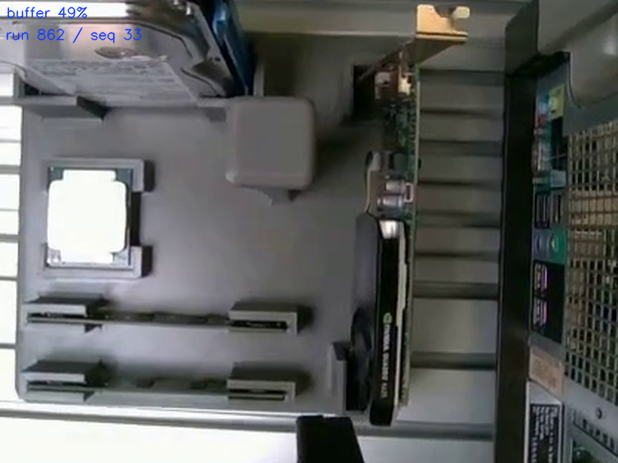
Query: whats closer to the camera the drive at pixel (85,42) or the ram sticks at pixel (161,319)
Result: drive
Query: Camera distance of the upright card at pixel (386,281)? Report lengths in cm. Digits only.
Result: 25.0
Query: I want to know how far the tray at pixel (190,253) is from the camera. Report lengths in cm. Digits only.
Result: 32.2
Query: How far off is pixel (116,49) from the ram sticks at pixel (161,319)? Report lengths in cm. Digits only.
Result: 15.4
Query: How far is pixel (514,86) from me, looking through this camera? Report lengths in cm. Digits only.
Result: 31.5
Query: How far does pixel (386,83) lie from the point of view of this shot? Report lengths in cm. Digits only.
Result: 26.2
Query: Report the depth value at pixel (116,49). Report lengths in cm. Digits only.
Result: 20.9
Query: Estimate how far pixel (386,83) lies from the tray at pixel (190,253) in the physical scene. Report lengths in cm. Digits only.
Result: 14.1
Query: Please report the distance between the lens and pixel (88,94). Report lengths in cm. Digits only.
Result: 28.2
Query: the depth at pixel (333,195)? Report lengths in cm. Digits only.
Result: 32.2
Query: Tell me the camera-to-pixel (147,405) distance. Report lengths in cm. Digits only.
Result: 32.3
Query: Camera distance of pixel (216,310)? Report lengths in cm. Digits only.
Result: 32.3
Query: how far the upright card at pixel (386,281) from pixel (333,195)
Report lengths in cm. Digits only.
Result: 8.5
